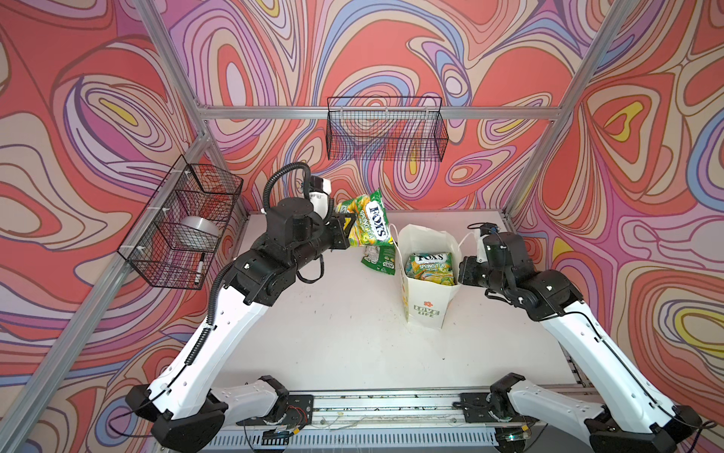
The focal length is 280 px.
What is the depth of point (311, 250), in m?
0.491
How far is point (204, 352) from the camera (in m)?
0.385
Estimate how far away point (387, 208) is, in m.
1.279
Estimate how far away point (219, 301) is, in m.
0.412
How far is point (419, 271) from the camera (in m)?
0.813
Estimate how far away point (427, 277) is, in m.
0.799
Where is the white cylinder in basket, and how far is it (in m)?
(194, 228), 0.702 m
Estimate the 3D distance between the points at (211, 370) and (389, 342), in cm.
57.8
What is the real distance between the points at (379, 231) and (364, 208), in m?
0.066
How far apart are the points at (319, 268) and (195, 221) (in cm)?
44.6
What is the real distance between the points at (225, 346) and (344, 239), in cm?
26.0
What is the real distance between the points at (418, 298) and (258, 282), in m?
0.501
